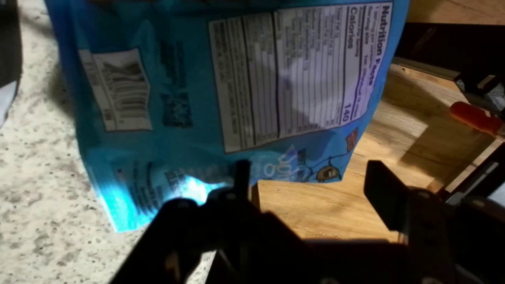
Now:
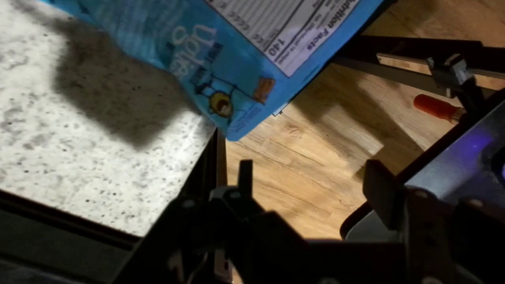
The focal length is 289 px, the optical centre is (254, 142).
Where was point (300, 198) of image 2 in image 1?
[344, 192]
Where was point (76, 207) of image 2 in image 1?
out of view
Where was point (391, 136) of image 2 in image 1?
[435, 114]
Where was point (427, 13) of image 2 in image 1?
out of view
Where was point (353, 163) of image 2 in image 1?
[396, 148]
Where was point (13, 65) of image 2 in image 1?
[30, 202]
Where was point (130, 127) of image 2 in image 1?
hidden
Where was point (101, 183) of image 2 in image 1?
hidden
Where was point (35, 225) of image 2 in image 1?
out of view
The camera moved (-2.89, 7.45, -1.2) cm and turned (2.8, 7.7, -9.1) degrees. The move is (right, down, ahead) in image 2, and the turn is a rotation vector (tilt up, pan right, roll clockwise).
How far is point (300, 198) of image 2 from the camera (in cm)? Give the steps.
Same point in image 1: (344, 192)
Lens distortion: small
Without the rotation = (344, 192) rotated by (-2.8, -7.7, 9.1) degrees = (294, 215)
Disparity in y = 215 - 198 = 17 px
Pixels from centre = 215 - 142 = 73 px
Depth = (focal length * move down - pixels from centre * move ahead) / disparity = (289 * 7.45 - 73 * (-1.2)) / 17 = (2153.05 - (-87.6)) / 17 = 2240.65 / 17 = 131.8 cm
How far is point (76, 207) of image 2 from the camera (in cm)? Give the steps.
Same point in image 1: out of view, so can't triangulate
Estimated depth ~ 23.0 cm
